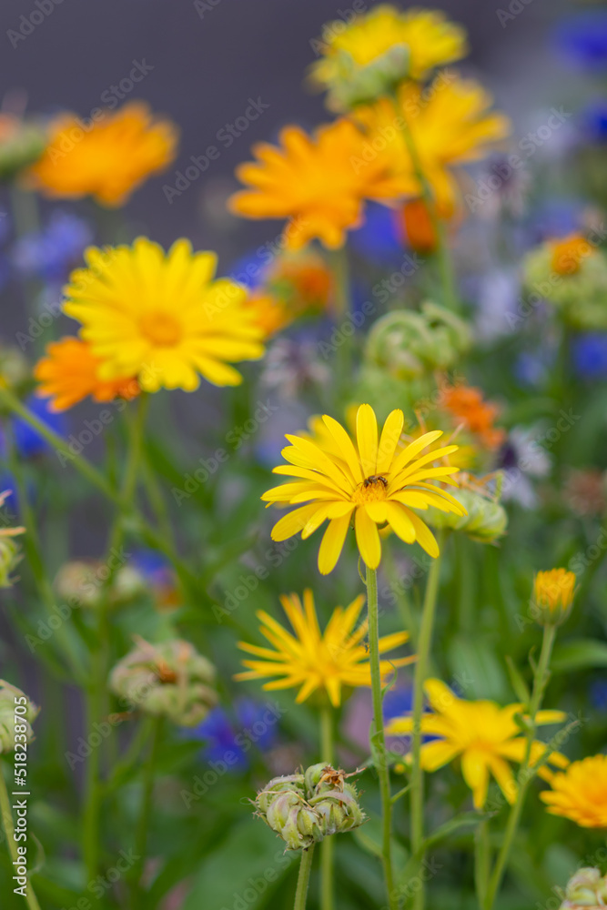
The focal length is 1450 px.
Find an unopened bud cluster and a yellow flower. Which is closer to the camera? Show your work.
Unopened bud cluster: at (309, 805), depth: about 33.2 cm
Yellow flower: at (162, 316), depth: about 46.3 cm
Depths: 33.2 < 46.3
Answer: unopened bud cluster
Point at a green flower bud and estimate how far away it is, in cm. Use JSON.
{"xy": [166, 681], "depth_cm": 42.0}
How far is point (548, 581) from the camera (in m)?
0.366
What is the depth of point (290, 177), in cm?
52.0
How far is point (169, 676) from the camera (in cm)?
42.0
